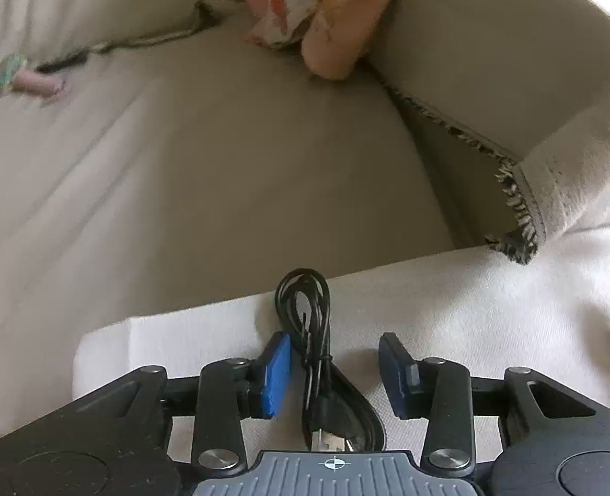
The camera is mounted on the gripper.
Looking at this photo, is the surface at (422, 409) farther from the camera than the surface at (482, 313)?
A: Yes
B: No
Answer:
B
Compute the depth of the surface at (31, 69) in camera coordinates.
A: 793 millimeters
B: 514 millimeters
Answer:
B
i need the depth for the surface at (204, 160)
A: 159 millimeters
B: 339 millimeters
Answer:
B
